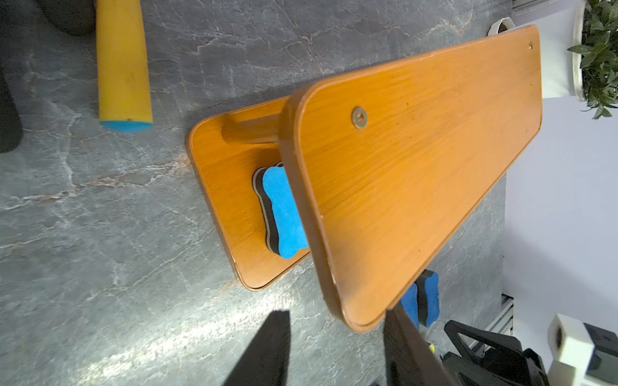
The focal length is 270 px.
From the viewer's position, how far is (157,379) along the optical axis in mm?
206

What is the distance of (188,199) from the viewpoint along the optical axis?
0.669ft

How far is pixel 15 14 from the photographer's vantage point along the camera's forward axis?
0.481 feet

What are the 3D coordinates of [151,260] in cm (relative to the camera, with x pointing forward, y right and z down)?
(19.5, -10.4, 4.1)

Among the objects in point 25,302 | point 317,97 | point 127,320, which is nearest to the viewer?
point 317,97

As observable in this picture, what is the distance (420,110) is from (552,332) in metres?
0.261

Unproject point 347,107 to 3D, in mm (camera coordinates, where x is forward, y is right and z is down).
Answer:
(94, 14, -29)

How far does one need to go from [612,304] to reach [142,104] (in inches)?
34.69

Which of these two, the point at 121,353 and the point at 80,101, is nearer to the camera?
the point at 80,101

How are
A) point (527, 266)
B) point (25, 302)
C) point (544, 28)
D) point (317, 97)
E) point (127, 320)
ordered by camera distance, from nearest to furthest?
point (317, 97)
point (25, 302)
point (127, 320)
point (544, 28)
point (527, 266)

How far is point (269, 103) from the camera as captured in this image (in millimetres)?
226

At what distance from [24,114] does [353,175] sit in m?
0.178

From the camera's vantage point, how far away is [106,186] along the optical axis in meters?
0.177

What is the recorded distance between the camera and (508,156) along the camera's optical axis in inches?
7.89

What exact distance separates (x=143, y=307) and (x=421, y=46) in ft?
1.335

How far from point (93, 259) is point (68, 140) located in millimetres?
67

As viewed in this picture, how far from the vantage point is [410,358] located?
2.76 inches

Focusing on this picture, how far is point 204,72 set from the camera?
20.0cm

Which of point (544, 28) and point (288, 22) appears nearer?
point (288, 22)

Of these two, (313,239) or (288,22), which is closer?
(313,239)

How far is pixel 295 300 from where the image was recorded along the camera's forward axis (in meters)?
0.268

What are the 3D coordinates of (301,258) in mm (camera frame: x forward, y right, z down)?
(261, -5, 57)

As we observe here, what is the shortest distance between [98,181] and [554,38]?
0.616 metres
